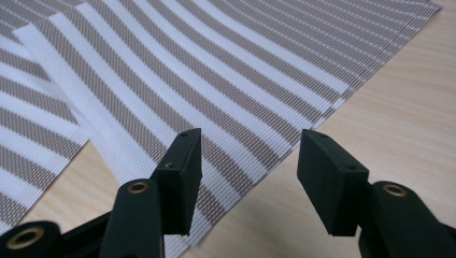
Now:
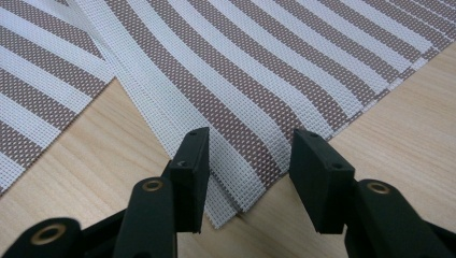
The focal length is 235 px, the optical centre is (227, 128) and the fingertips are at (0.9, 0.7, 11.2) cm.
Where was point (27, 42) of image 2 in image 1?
[16, 116]
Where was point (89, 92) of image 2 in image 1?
[67, 155]
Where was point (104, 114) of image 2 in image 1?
[80, 172]
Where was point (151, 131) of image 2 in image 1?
[117, 183]
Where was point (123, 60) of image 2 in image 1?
[95, 124]
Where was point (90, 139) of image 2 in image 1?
[68, 196]
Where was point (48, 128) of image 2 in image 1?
[32, 190]
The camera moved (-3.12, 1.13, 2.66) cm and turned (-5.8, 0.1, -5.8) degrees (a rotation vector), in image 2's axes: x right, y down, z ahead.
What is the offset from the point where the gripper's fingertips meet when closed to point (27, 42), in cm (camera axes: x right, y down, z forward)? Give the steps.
Same point in image 1: (16, 116)
Lens distortion: small
Without the rotation = (16, 116) rotated by (5.8, -0.1, 5.8) degrees = (16, 70)
Shift in y = 70 - 42 = 28 px
Pixels from centre = 70 - 128 = -58 px
Depth = (focal length * move down - pixels from centre * move ahead) / shift = (235 * 1.13 - (-58) * 2.66) / 28 = (265.55 - (-154.28)) / 28 = 419.83 / 28 = 15.0 cm
Right of the camera ~ -12.9 cm
Down from the camera ~ -5.6 cm
Offset = (right, down, depth) - fingertips = (-12.9, -5.6, 15.0) - (0.9, 0.7, 11.2) = (-13.8, -6.3, 3.8) cm
If I closed now, would that point be between the fingertips? no
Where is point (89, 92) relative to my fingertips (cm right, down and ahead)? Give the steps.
Same point in image 1: (67, 155)
Lens distortion: small
Without the rotation = (67, 155) rotated by (5.8, -0.1, 5.8) degrees = (66, 115)
Shift in x = 66 - 89 = -23 px
Pixels from centre = 66 - 227 = -161 px
Depth = (focal length * move right - pixels from centre * move ahead) / shift = (235 * (-3.12) - (-161) * 2.66) / (-23) = (-733.2 - (-428.26)) / (-23) = -304.94 / (-23) = 13.3 cm
Right of the camera = (x - centre x) * depth / focal length = (89 - 227) * 13.3 / 235 = -7.8 cm
Down from the camera = (y - centre y) * depth / focal length = (92 - 128) * 13.3 / 235 = -2.0 cm
Offset = (right, down, depth) - fingertips = (-7.8, -2.0, 13.3) - (0.9, 0.7, 11.2) = (-8.7, -2.7, 2.1) cm
If I closed now, would that point be between the fingertips? no
